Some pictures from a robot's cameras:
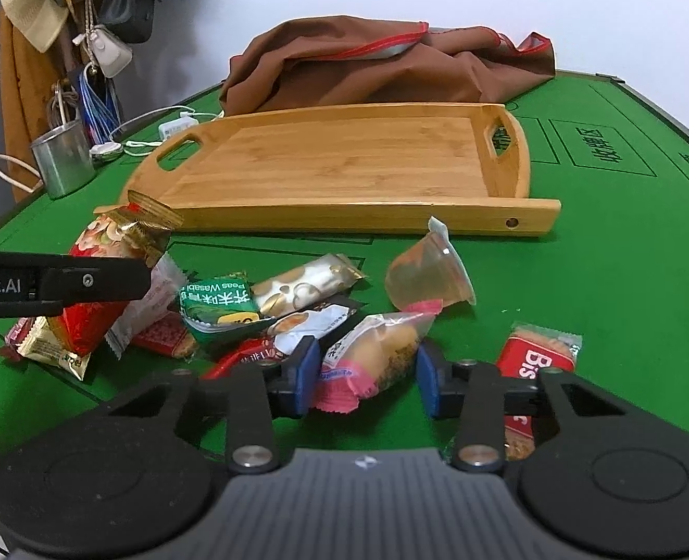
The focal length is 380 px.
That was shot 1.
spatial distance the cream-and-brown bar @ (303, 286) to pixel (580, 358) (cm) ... 14.9
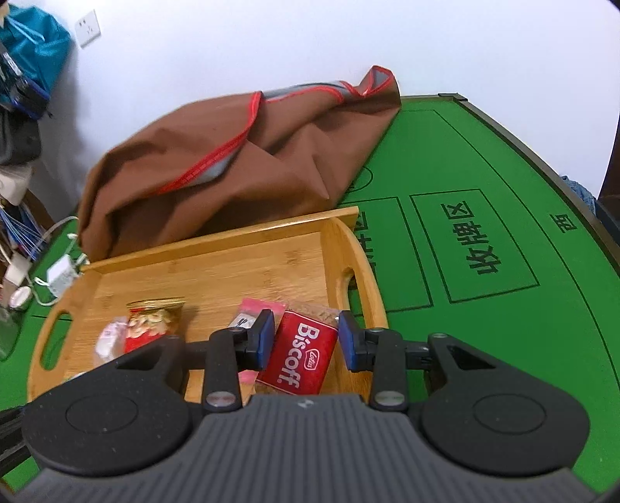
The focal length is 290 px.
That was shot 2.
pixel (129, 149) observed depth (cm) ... 29.9
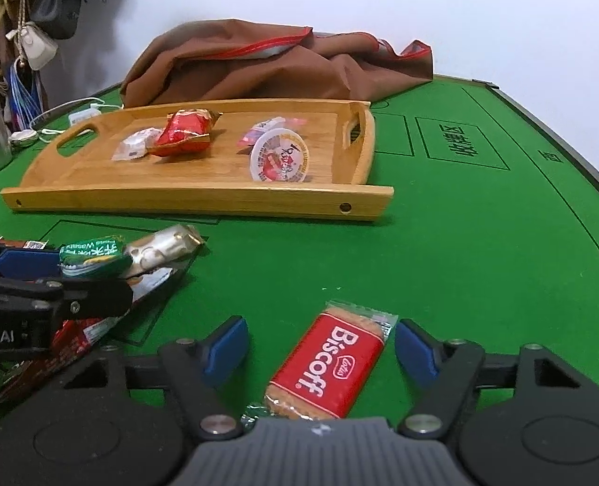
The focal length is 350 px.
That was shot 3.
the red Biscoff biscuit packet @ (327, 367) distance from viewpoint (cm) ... 14.7
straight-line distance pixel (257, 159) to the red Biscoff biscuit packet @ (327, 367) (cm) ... 15.7
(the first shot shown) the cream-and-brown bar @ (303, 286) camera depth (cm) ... 21.1
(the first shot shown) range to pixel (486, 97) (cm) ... 43.9
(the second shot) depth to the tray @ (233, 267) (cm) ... 28.5
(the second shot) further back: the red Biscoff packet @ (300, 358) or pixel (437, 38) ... pixel (437, 38)
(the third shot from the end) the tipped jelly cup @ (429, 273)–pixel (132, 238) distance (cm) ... 13.9
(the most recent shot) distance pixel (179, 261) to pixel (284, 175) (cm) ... 10.0
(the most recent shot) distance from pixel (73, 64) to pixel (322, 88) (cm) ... 107.3
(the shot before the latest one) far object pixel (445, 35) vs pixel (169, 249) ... pixel (445, 35)
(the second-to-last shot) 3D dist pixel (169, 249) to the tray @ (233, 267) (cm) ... 8.6
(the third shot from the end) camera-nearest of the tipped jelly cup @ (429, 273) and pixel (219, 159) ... tipped jelly cup @ (429, 273)
